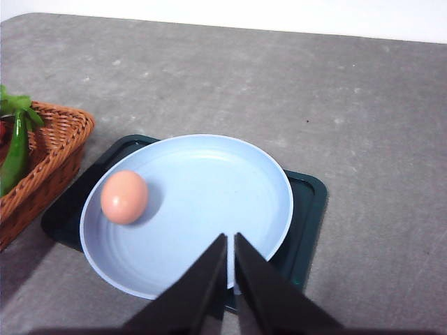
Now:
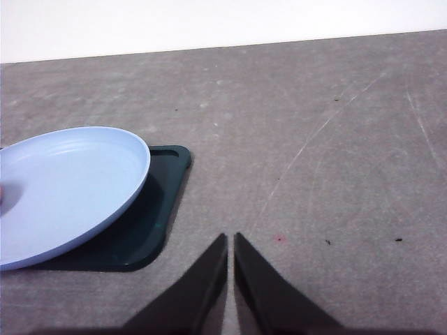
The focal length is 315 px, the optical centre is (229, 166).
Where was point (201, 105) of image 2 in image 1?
[336, 121]
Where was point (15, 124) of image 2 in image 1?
[149, 104]
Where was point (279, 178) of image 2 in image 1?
[429, 252]
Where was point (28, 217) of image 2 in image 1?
[170, 229]
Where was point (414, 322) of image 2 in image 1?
out of view
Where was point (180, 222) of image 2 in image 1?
[315, 279]
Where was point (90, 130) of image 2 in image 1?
[227, 141]
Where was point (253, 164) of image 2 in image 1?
[398, 223]
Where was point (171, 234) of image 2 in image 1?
[306, 292]
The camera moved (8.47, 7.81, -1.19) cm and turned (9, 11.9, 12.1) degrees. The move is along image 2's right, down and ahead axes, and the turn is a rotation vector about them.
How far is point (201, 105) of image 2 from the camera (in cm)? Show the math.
In image 1: (336, 121)
Lens distortion: small
With the camera's turn undone = (336, 121) rotated by (-9, -11.9, -12.1) degrees = (260, 158)
Disparity in x = 260 − 201 = 59 px
Pixels from centre = 260 − 229 = 31 px
Depth = (focal length × move right − pixels from centre × move ahead) / disparity = (315 × 8.47 − 31 × (-1.19)) / 59 = (2668.05 − (-36.89)) / 59 = 2704.94 / 59 = 45.8 cm
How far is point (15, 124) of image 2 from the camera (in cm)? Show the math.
In image 1: (149, 104)
Lens distortion: small
With the camera's turn undone = (149, 104) rotated by (-9, -11.9, -12.1) degrees = (69, 178)
Disparity in x = 69 − 15 = 54 px
Pixels from centre = 69 − 229 = -160 px
Depth = (focal length × move right − pixels from centre × move ahead) / disparity = (315 × 8.47 − (-160) × (-1.19)) / 54 = (2668.05 − 190.4) / 54 = 2477.65 / 54 = 45.9 cm
